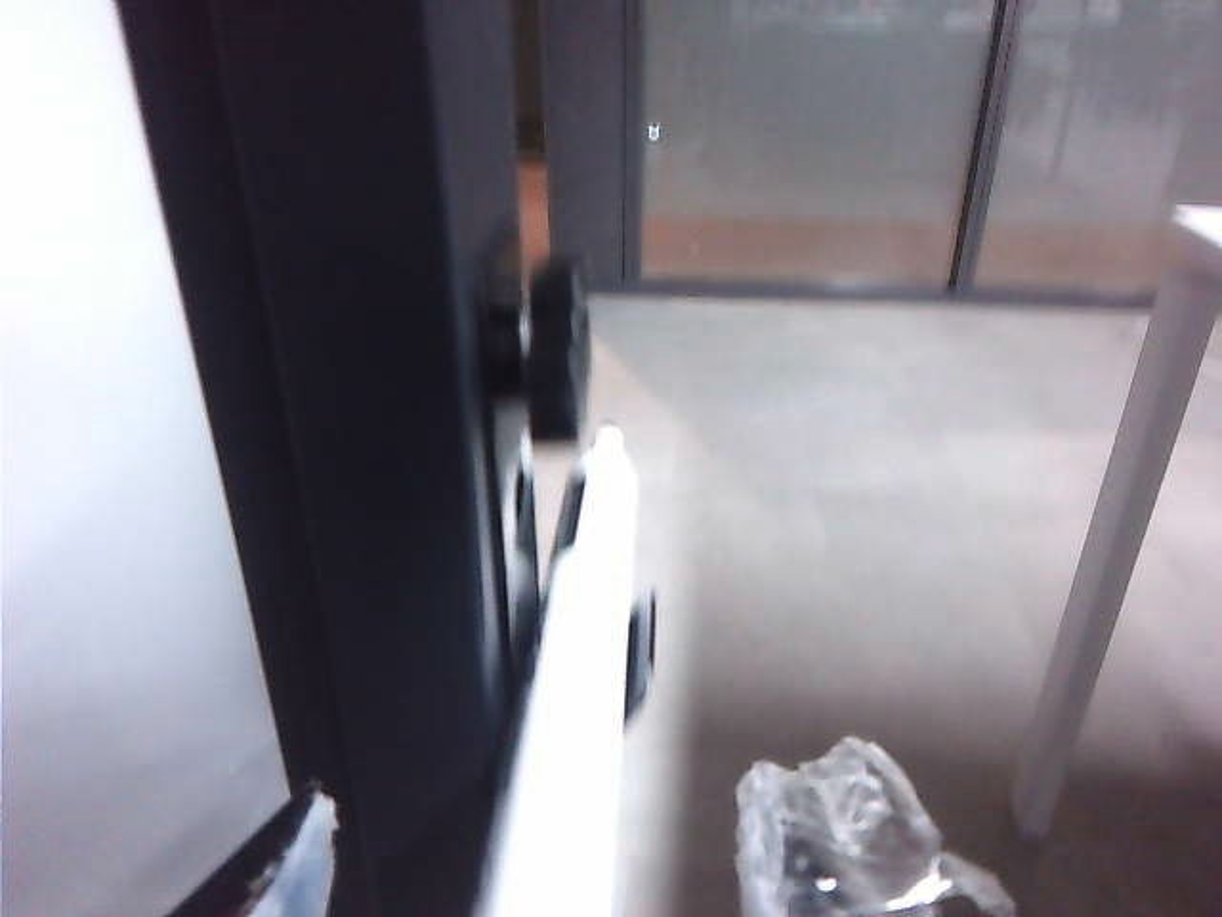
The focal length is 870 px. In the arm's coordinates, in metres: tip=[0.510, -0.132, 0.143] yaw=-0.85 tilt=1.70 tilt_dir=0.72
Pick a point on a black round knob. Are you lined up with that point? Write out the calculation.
Black round knob: at (556, 354)
Going straight down, the gripper lands at: (543, 852)
Offset right in the picture ≈ 0.001 m
Offset up in the picture ≈ 0.024 m
Picture right, in the arm's axes = (cos(yaw), sin(yaw)) = (cos(-0.85), sin(-0.85)) = (0.660, -0.751)
Picture up, in the arm's axes = (-sin(yaw), cos(yaw)) = (0.751, 0.660)
Move = offset right · picture right + offset up · picture up = 0.001 · (0.660, -0.751) + 0.024 · (0.751, 0.660) = (0.019, 0.015) m
Goal = tip + move = (0.510, -0.132) + (0.019, 0.015) = (0.529, -0.117) m
Distance to move = √(0.019² + 0.015²) = 0.024 m
Lined up (within 0.02 m)? 0.024 ≥ 0.02, so no
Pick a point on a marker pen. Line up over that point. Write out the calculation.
Marker pen: at (583, 652)
Going straight down, the gripper lands at: (543, 852)
Offset right in the picture ≈ 0.003 m
Offset up in the picture ≈ 0.032 m
Picture right, in the arm's axes = (cos(yaw), sin(yaw)) = (cos(-0.85), sin(-0.85)) = (0.660, -0.751)
Picture up, in the arm's axes = (-sin(yaw), cos(yaw)) = (0.751, 0.660)
Move = offset right · picture right + offset up · picture up = 0.003 · (0.660, -0.751) + 0.032 · (0.751, 0.660) = (0.026, 0.019) m
Goal = tip + move = (0.510, -0.132) + (0.026, 0.019) = (0.536, -0.113) m
Distance to move = √(0.026² + 0.019²) = 0.032 m
Already lined up (within 0.02 m)? 0.032 ≥ 0.02, so no
